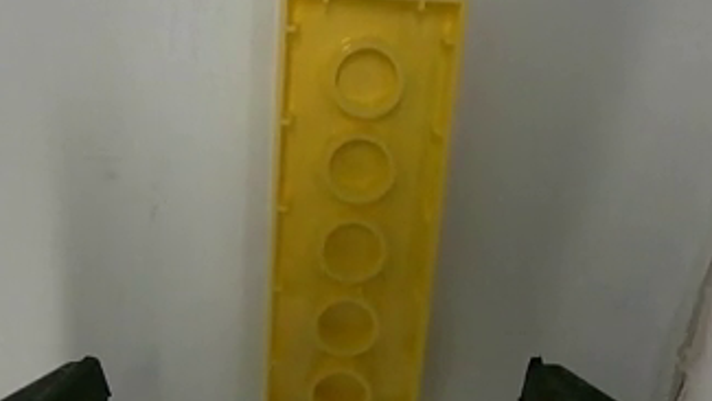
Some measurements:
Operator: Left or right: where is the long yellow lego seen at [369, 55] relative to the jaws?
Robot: Right
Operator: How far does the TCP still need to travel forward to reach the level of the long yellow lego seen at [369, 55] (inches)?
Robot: 1.8 inches
